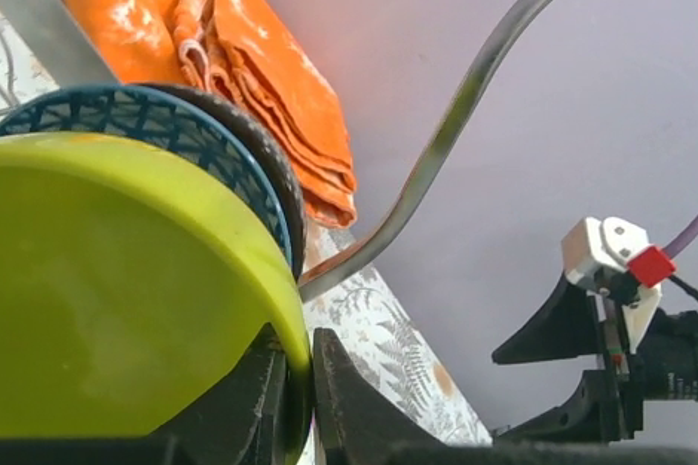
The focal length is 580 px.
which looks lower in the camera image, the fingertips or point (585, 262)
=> the fingertips
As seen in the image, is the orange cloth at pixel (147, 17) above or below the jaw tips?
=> above
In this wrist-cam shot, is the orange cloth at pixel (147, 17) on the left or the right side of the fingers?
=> left
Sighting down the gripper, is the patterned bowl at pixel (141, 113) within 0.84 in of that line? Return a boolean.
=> false
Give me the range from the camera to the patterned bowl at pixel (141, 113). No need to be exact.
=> 7 in
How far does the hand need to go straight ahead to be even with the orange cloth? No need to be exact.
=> 12 in
